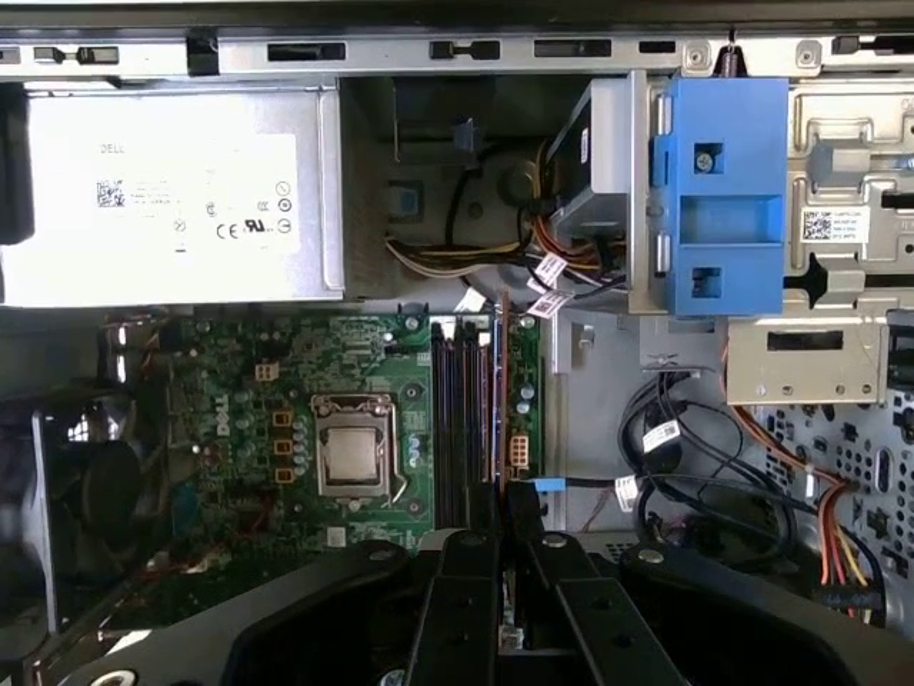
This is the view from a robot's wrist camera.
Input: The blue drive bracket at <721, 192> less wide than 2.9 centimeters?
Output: no
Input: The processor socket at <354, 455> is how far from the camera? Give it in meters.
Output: 0.357 meters
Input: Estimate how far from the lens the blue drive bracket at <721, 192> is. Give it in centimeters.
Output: 19.6 centimeters
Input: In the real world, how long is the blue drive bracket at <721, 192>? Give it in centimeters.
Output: 8.2 centimeters
